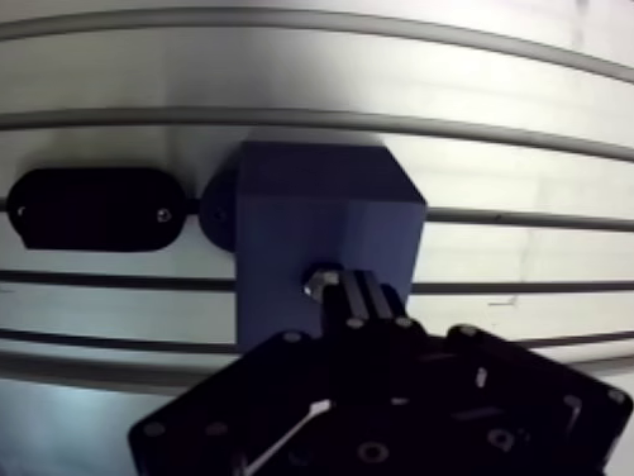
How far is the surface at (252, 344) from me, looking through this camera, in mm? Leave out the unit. 211
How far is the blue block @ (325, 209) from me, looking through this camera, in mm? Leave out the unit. 185
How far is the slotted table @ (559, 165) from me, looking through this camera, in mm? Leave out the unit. 263
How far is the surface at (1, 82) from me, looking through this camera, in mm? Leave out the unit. 206
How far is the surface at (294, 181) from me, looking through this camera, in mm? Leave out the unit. 196
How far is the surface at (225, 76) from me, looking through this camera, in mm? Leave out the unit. 223
